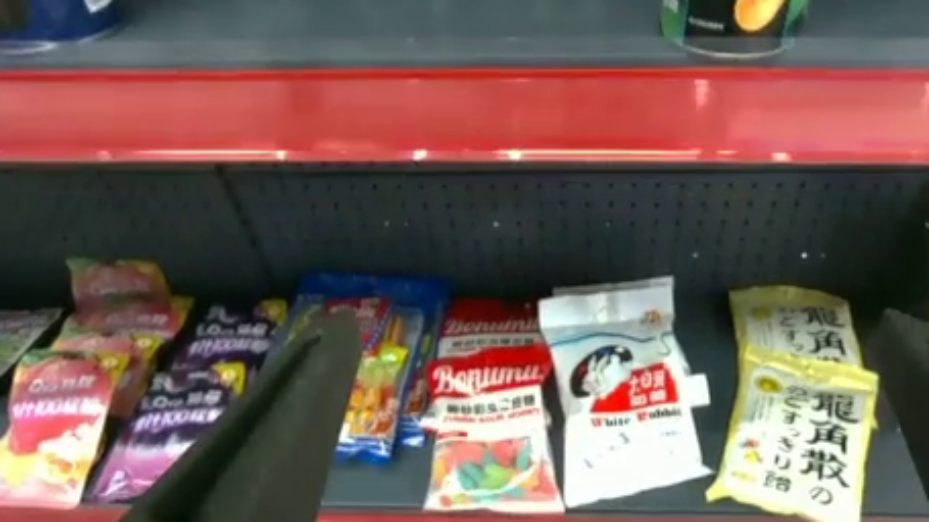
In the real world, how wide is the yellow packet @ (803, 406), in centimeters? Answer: 12.5 cm
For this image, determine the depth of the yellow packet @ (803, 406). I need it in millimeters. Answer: 662 mm
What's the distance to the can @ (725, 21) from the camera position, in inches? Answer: 11.4 in
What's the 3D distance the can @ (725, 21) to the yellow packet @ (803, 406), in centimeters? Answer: 45.2 cm
